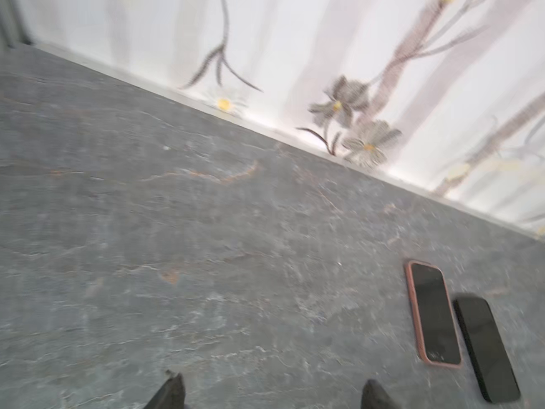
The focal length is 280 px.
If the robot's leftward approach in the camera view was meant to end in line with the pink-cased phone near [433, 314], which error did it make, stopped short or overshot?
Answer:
overshot
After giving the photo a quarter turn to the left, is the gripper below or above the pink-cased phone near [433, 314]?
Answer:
below
